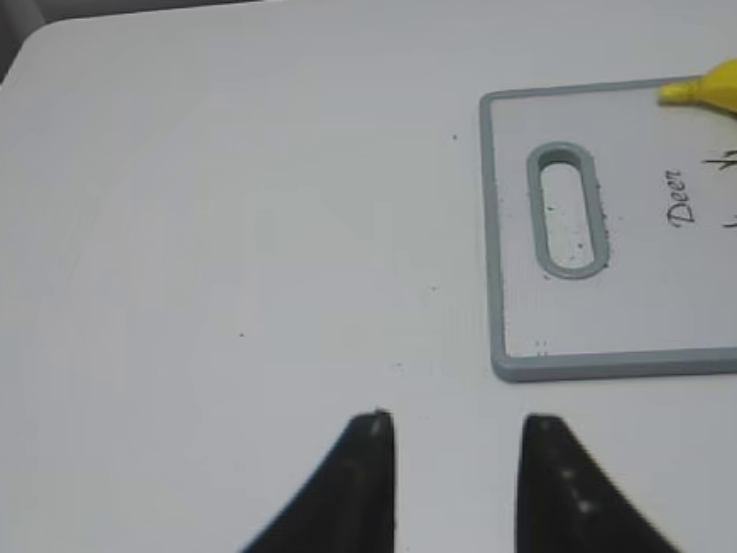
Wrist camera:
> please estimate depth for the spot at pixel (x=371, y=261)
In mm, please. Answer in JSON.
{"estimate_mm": 466}
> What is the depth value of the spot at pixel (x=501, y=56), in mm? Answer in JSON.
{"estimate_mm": 573}
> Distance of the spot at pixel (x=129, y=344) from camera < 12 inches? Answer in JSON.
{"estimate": false}
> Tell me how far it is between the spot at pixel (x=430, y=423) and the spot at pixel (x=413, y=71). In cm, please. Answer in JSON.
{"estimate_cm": 28.0}
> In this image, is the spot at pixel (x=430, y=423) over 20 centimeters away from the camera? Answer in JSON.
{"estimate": true}
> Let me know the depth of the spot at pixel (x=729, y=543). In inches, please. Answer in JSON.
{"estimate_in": 13.2}
